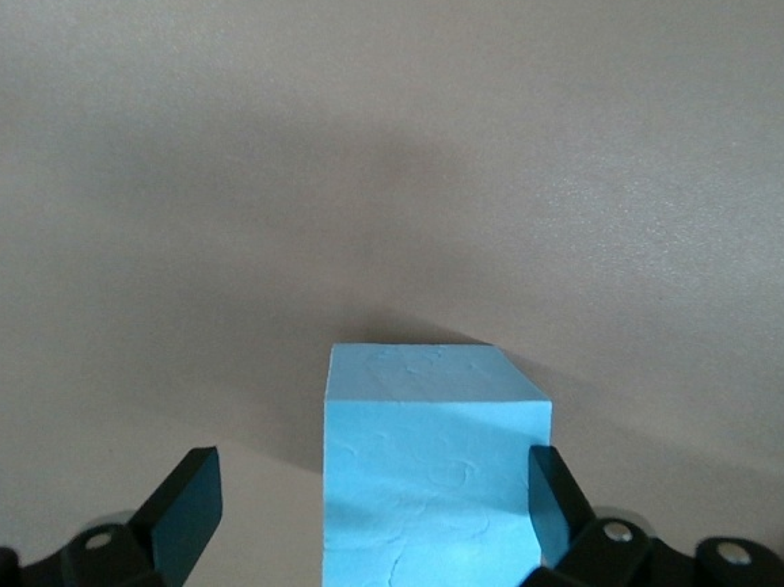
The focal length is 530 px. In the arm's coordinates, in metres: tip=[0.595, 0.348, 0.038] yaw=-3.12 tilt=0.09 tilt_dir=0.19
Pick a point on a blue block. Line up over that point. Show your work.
Blue block: at (434, 424)
Spot straight below the gripper: (374, 454)
Error right in the image: about 0.019 m
Error up in the image: about 0.019 m
Image right, in the arm's axes = (cos(yaw), sin(yaw)) = (cos(-3.12), sin(-3.12)) = (-1.000, -0.022)
Image up, in the arm's axes = (-sin(yaw), cos(yaw)) = (0.022, -1.000)
Move = error right * image right + error up * image up = 0.019 * (-1.000, -0.022) + 0.019 * (0.022, -1.000) = (-0.019, -0.019) m
New position = tip + move = (0.595, 0.348) + (-0.019, -0.019) = (0.576, 0.329) m
Length of the move = sqrt((-0.019)^2 + (-0.019)^2) = 0.027 m
Lined up before moving (within 0.02 m)? 0.027 >= 0.02, so no
